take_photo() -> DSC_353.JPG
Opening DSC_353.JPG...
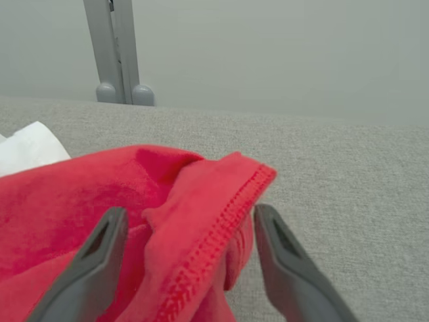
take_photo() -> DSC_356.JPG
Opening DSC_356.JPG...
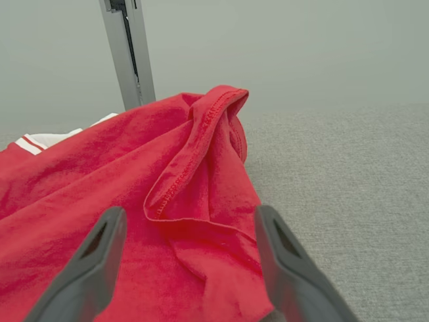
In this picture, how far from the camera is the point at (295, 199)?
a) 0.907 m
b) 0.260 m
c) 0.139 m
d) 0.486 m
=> b)
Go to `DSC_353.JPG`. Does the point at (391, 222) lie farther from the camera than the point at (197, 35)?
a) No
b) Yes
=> a)
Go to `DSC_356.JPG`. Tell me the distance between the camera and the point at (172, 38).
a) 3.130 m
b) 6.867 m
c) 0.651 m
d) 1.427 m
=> c)
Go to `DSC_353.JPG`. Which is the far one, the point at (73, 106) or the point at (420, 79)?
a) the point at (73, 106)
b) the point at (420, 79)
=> b)
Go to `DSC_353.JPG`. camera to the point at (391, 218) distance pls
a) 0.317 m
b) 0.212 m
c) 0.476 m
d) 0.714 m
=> b)
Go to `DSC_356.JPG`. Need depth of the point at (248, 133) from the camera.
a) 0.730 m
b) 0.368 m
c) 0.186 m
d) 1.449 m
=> b)
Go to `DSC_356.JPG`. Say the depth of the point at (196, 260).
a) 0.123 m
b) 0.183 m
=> b)
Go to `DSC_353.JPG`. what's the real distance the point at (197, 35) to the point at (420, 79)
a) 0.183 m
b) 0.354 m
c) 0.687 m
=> b)
